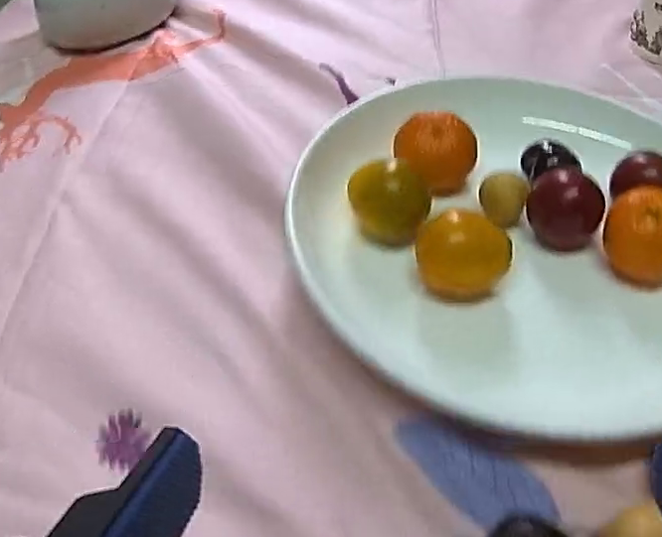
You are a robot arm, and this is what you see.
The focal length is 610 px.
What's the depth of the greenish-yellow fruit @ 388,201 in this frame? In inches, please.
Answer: 11.1 in from the camera.
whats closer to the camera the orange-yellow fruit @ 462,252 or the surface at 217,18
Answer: The orange-yellow fruit @ 462,252 is in front.
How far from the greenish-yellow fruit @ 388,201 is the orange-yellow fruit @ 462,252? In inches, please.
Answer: ~1.7 in
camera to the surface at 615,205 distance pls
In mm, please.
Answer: Maybe 276 mm.
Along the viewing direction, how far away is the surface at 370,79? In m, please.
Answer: Depth: 0.429 m.
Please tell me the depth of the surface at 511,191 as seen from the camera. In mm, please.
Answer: Approximately 300 mm.
